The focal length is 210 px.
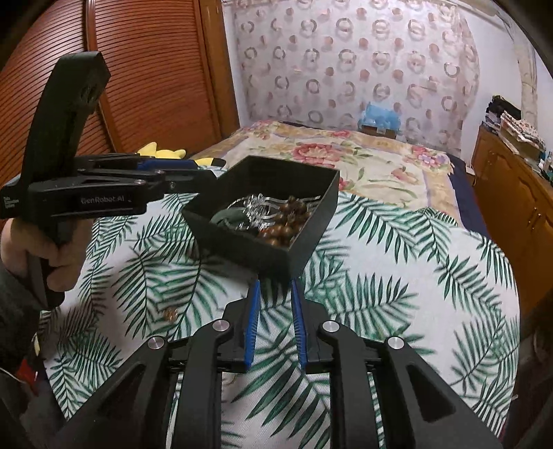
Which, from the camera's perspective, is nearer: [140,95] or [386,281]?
[386,281]

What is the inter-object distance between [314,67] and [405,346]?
211.9 cm

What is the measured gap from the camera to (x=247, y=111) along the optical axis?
2.088 meters

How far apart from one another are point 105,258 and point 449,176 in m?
1.335

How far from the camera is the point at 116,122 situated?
0.653 m

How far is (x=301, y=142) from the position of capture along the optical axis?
1.160 metres

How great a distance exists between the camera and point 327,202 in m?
0.207

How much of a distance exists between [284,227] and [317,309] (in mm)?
127

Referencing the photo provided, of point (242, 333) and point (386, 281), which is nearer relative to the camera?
point (242, 333)

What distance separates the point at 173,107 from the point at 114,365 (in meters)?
1.186

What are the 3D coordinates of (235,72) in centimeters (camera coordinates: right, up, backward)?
(-43.3, 172.8, -178.7)

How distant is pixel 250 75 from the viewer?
176.3 centimetres

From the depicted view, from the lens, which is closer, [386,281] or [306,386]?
[306,386]

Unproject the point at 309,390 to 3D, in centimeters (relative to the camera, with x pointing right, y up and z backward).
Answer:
(2.5, -11.8, -12.6)

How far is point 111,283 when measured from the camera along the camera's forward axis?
0.702 feet

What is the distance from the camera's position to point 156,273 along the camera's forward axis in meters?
0.222

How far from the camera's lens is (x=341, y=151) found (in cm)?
103.1

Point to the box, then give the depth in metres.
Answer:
[311,221], 0.179 metres
